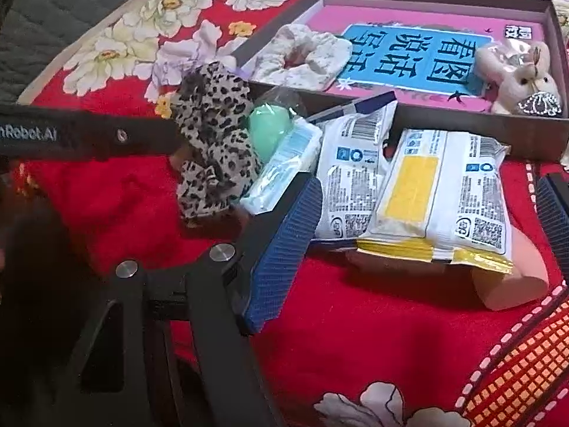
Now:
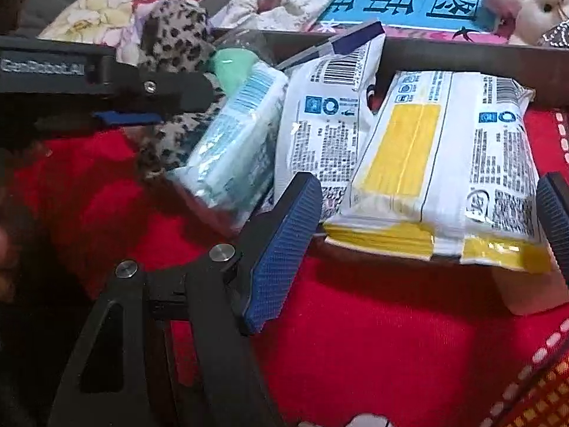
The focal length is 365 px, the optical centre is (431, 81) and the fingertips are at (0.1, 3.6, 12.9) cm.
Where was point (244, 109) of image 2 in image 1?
[291, 156]
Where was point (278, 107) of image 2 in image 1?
[316, 154]
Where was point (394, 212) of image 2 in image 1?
[406, 231]
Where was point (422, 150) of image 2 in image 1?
[425, 189]
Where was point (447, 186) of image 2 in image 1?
[443, 214]
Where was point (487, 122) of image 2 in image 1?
[472, 171]
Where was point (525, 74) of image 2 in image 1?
[503, 134]
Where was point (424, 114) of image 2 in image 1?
[426, 164]
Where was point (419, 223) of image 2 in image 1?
[423, 238]
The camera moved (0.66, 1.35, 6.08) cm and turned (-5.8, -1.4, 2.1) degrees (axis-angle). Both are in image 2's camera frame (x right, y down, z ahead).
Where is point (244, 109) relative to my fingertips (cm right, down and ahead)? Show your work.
In image 1: (291, 156)
Lens distortion: too large to triangulate
Estimated depth ~ 14.5 cm
Right of the camera ~ -8.2 cm
Down from the camera ~ 1.2 cm
Offset = (right, down, depth) - fingertips = (-8.2, 1.2, 14.5) - (0.1, 3.6, 12.9) = (-8.3, -2.4, 1.6) cm
Would the fingertips close on that exact spot? no
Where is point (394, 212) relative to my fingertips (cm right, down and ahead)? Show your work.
In image 1: (406, 231)
Lens distortion: small
With the camera's turn undone = (406, 231) rotated by (5.8, 1.4, -2.1) degrees = (420, 190)
Shift in x = 420 - 394 = 26 px
Pixels from centre = 420 - 431 = -11 px
Depth = (focal length * move right - pixels from centre * move ahead) / shift = (365 * 0.66 - (-11) * 6.08) / 26 = (240.9 - (-66.88)) / 26 = 307.78 / 26 = 11.8 cm
Right of the camera ~ -1.3 cm
Down from the camera ~ 4.5 cm
Offset = (right, down, depth) - fingertips = (-1.3, 4.5, 11.8) - (0.1, 3.6, 12.9) = (-1.4, 0.9, -1.1) cm
Would the fingertips close on that exact spot? yes
